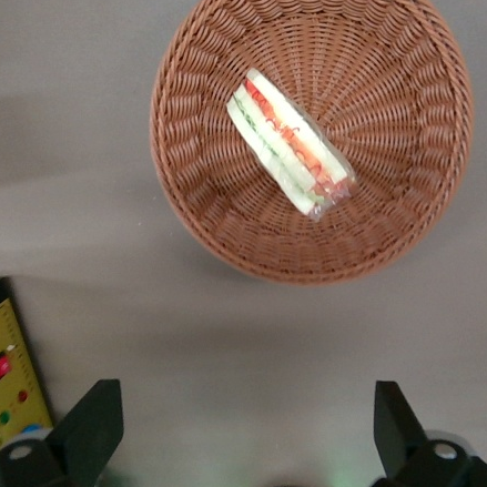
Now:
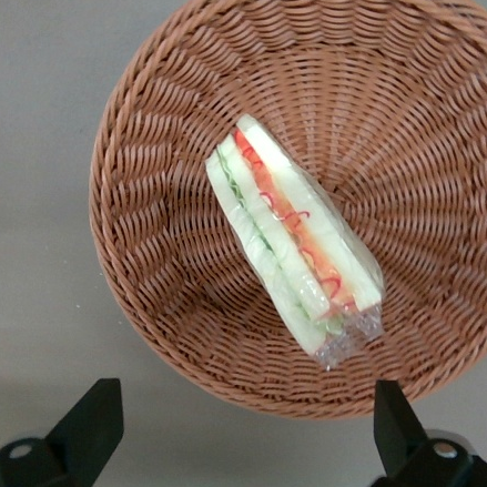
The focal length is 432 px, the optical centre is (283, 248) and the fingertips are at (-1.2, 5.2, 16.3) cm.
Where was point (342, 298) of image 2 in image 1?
[323, 176]
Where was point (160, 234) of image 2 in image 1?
[197, 161]
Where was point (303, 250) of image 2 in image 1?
[297, 151]
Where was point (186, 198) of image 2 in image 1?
[214, 133]
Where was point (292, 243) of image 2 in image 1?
[289, 148]
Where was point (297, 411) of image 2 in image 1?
[304, 279]
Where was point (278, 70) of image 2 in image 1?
[272, 35]
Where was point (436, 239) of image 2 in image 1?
[394, 149]
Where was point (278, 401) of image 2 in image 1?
[290, 273]
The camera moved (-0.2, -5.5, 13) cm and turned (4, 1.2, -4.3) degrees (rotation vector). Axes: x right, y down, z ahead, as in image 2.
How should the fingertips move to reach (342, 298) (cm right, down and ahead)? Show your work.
Same point in image 1: (323, 176)
Lens distortion: small
Corrected for the turn = (323, 176) rotated by (-4, -1.2, 4.3) degrees = (318, 210)
Shift in y = 210 − 298 = -88 px
Pixels from centre = 210 − 248 = -38 px
Depth = (focal length × move down − pixels from centre × move ahead) / shift = (432 × (-5.5) − (-38) × 13) / (-88) = (-2376 − (-494)) / (-88) = -1882 / (-88) = 21.4 cm
Right of the camera = (x − centre x) × depth / focal length = (342 − 283) × 21.4 / 432 = 2.9 cm
Down from the camera = (y − centre y) × depth / focal length = (298 − 248) × 21.4 / 432 = 2.5 cm
Offset = (right, down, depth) − fingertips = (2.9, 2.5, 21.4) − (-1.2, 5.2, 16.3) = (4.1, -2.7, 5.1) cm
Between the fingers? no
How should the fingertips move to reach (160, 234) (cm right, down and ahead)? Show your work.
Same point in image 1: (197, 161)
Lens distortion: small
Corrected for the turn = (197, 161) rotated by (-4, -1.2, 4.3) degrees = (194, 185)
Shift in y = 185 − 234 = -49 px
Pixels from centre = 185 − 248 = -63 px
Depth = (focal length × move down − pixels from centre × move ahead) / shift = (432 × (-5.5) − (-63) × 13) / (-49) = (-2376 − (-819)) / (-49) = -1557 / (-49) = 31.8 cm
Right of the camera = (x − centre x) × depth / focal length = (160 − 283) × 31.8 / 432 = -9.1 cm
Down from the camera = (y − centre y) × depth / focal length = (234 − 248) × 31.8 / 432 = -1.0 cm
Offset = (right, down, depth) − fingertips = (-9.1, -1.0, 31.8) − (-1.2, 5.2, 16.3) = (-7.9, -6.2, 15.5) cm
Between the fingers? no
